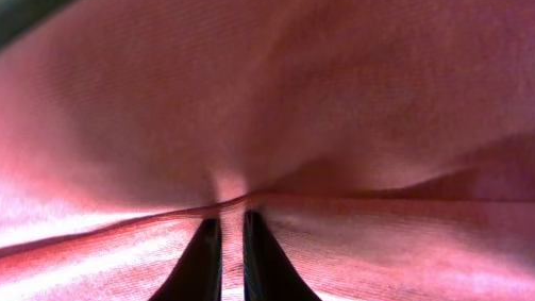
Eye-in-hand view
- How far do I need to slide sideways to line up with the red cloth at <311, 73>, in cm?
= 1.7 to the right
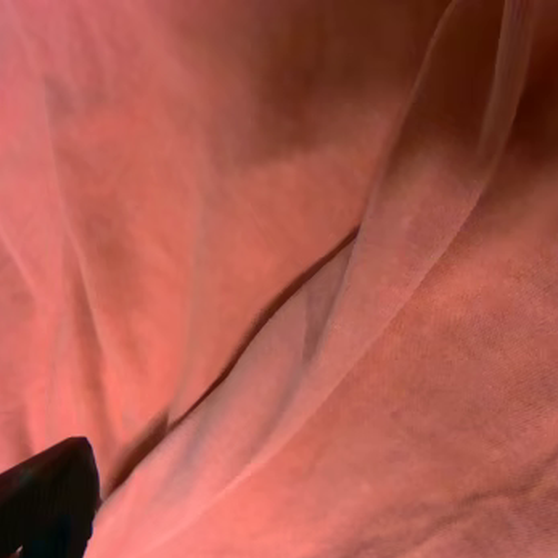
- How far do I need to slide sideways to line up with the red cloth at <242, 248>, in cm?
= 3.5 to the left
